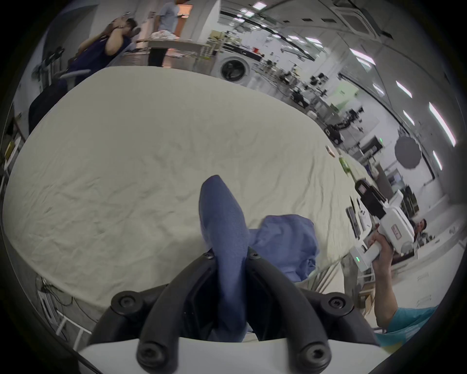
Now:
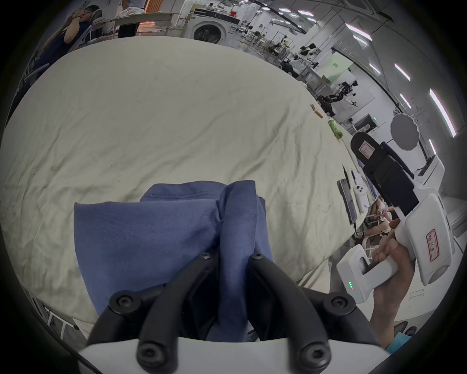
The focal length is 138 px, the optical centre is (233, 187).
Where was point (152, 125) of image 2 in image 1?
[251, 177]
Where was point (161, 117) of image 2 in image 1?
[253, 172]
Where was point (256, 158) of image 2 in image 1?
[302, 198]
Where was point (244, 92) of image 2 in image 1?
[287, 148]
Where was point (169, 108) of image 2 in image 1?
[255, 165]
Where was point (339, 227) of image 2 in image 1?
[348, 238]
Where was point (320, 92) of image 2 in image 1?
[329, 120]
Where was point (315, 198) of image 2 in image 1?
[332, 220]
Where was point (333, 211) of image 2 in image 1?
[343, 229]
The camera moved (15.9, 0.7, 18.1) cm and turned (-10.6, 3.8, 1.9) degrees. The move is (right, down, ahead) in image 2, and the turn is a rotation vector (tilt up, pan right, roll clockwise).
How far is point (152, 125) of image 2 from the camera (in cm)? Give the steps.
Match in image 1: (251, 177)
Lens distortion: too large to triangulate
Estimated depth ~ 19.3 cm
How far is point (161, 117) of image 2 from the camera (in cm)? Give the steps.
Match in image 1: (253, 172)
Lens distortion: too large to triangulate
Estimated depth ~ 20.5 cm
